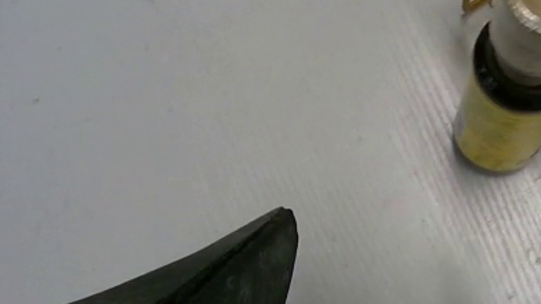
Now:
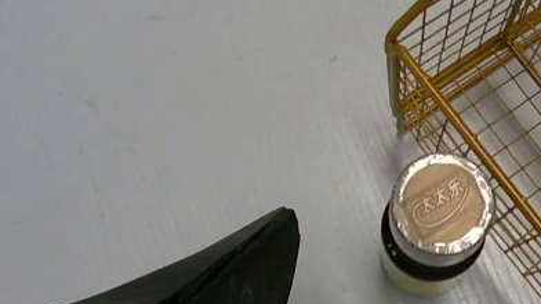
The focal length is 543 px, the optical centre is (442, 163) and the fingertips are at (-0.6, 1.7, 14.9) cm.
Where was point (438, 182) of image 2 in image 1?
out of view
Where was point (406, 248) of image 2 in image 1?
[516, 53]
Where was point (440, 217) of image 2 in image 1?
out of view
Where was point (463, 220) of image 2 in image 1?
out of view
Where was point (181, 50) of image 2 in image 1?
out of view
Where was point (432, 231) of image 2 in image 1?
out of view
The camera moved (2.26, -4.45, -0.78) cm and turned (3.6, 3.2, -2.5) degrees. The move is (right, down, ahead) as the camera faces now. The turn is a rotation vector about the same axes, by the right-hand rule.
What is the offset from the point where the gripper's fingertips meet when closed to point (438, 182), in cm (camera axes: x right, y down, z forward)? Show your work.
In image 1: out of view, so can't triangulate
Estimated depth ≈ 14.3 cm
Right of the camera = (x - centre x) * depth / focal length = (438 - 442) * 14.3 / 543 = -0.1 cm
Down from the camera = (y - centre y) * depth / focal length = (182 - 163) * 14.3 / 543 = 0.5 cm
From the fingertips = (right, down, depth) - fingertips = (-0.1, 0.5, 14.3) - (-0.6, 1.7, 14.9) = (0.5, -1.2, -0.6) cm
If I closed now, would that point be between the fingertips? maybe
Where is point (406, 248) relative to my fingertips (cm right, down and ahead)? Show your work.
In image 1: (516, 53)
Lens distortion: small
Corrected for the turn = (516, 53) rotated by (-3.6, -3.2, 2.5) degrees = (489, 91)
Parallax in y = 91 - 248 = -157 px
Pixels from centre = 91 - 163 = -72 px
Depth = (focal length * move down - pixels from centre * move ahead) / parallax = (543 * (-4.45) - (-72) * (-0.78)) / (-157) = (-2416.35 - 56.16) / (-157) = -2472.51 / (-157) = 15.7 cm
Right of the camera = (x - centre x) * depth / focal length = (406 - 442) * 15.7 / 543 = -1.0 cm
Down from the camera = (y - centre y) * depth / focal length = (248 - 163) * 15.7 / 543 = 2.5 cm
From the fingertips = (right, down, depth) - fingertips = (-1.0, 2.5, 15.7) - (-0.6, 1.7, 14.9) = (-0.4, 0.8, 0.8) cm
If I closed now, would that point be between the fingertips? maybe
